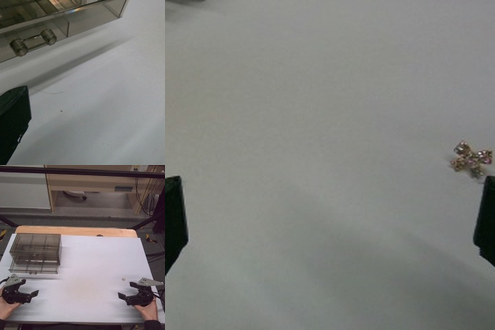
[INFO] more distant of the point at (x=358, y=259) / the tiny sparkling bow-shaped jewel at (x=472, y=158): the tiny sparkling bow-shaped jewel at (x=472, y=158)
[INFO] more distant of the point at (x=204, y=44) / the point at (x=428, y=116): the point at (x=204, y=44)
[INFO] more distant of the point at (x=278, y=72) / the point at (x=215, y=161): the point at (x=278, y=72)
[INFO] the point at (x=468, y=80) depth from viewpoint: 18.7 cm
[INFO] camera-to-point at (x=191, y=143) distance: 18.8 cm
